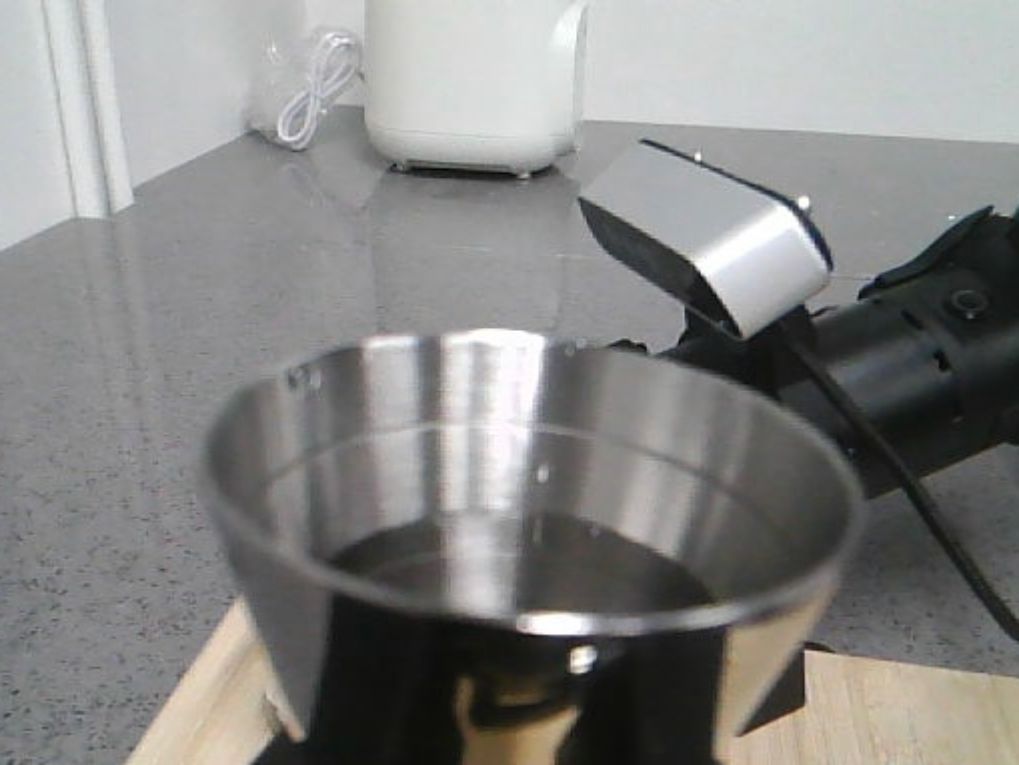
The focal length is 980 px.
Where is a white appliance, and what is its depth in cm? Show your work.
Position in the image: (469, 83)
Opposite edges: (365, 89), (579, 89)
Size in pixels = 579 - 365 = 214 px
Real size ≈ 20.3 cm
Distance = focal length * real size / size in pixels = 980 * 20.3 / 214 = 93.0 cm
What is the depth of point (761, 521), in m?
0.082
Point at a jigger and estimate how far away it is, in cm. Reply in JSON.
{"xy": [525, 525], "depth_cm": 9.6}
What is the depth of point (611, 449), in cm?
9.3
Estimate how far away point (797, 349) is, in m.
0.265
